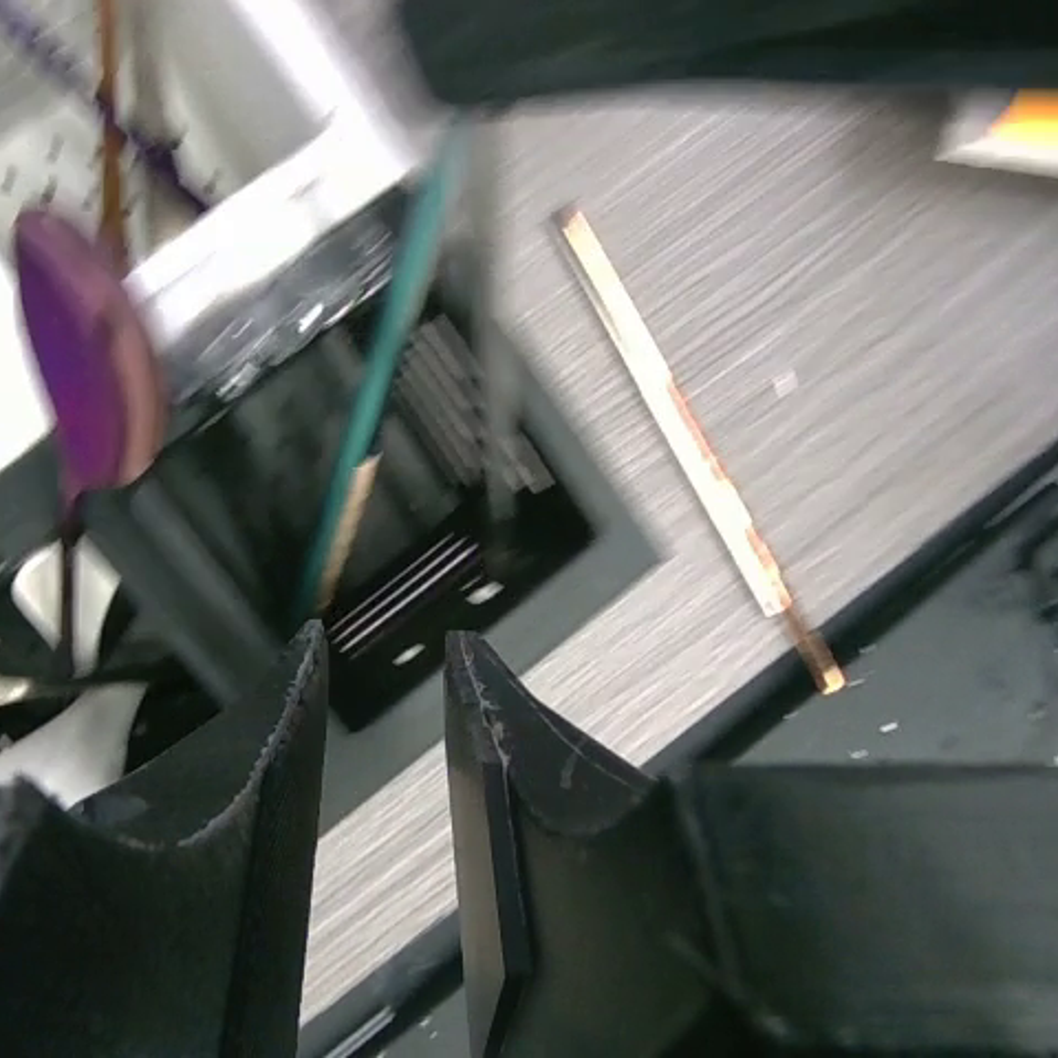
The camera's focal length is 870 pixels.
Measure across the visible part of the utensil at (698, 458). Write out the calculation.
Physical size ≈ 23.1 cm
Edges: (560, 213), (829, 691)
Apparent size = √((829 − 560)² + (691 − 213)²) = 548 px
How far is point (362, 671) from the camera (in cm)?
21.7
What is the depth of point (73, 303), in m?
0.14
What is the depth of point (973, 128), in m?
0.31
